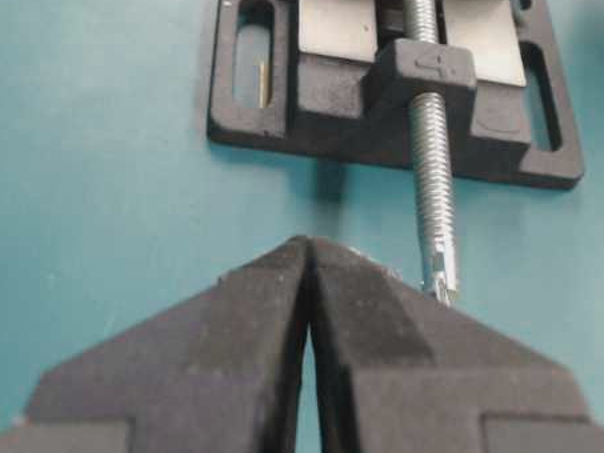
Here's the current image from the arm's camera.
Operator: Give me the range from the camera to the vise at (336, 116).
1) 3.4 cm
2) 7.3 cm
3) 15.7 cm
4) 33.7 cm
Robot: 4) 33.7 cm
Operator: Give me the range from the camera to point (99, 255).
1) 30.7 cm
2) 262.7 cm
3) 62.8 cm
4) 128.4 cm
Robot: 1) 30.7 cm
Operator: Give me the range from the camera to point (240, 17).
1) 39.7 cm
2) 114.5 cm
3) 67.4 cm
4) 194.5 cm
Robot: 1) 39.7 cm
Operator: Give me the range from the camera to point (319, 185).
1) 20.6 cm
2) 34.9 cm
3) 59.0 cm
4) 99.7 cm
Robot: 2) 34.9 cm
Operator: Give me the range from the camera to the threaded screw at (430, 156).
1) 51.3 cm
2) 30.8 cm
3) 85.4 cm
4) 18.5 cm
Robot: 2) 30.8 cm
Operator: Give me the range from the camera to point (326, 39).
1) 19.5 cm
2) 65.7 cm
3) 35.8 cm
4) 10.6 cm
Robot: 3) 35.8 cm
